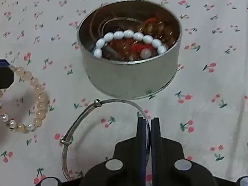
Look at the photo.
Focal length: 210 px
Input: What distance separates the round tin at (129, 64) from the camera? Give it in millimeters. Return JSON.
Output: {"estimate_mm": 159}
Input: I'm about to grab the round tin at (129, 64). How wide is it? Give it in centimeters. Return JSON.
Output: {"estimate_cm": 8.4}
